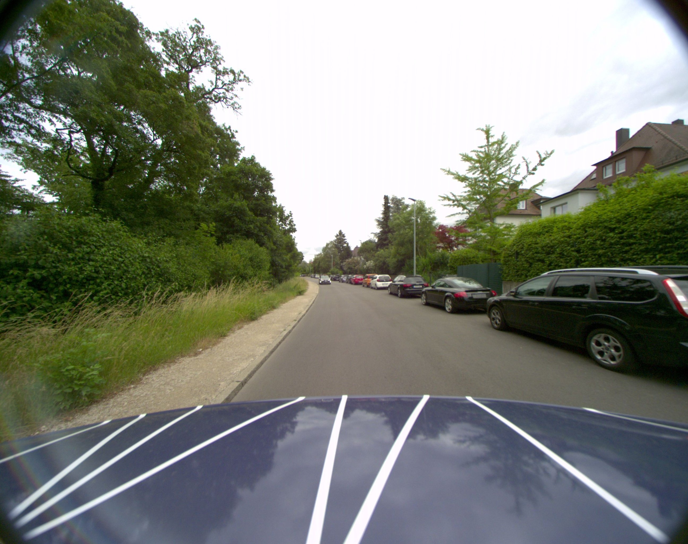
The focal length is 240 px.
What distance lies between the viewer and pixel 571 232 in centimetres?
811

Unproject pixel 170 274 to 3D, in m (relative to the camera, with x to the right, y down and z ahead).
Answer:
(-4.55, 0.00, 6.27)

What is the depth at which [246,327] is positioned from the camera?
24.1 feet

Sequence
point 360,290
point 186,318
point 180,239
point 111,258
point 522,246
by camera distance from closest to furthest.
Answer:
point 111,258 → point 186,318 → point 522,246 → point 180,239 → point 360,290

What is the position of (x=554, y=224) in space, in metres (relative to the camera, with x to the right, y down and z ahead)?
(7.78, -1.85, 8.98)

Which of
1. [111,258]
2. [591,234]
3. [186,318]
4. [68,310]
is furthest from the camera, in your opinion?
[591,234]

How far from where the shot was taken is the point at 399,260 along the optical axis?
29248 mm

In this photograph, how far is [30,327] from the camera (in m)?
3.73

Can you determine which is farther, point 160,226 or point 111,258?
point 160,226

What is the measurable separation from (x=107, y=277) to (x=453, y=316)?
9620 mm

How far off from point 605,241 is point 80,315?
482 inches

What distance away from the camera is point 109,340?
13.1 ft

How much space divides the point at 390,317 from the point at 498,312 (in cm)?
375

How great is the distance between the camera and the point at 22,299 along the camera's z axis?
147 inches

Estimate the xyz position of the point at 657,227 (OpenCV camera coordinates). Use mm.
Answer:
(7321, -1096, 5660)

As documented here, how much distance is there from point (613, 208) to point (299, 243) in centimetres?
3542

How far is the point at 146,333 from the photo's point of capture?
4489mm

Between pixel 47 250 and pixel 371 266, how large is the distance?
3728 cm

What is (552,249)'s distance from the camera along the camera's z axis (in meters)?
8.45

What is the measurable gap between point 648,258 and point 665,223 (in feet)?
2.77

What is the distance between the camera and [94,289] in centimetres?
441

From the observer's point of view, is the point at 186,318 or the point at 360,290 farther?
the point at 360,290

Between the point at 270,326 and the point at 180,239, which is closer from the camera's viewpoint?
the point at 270,326
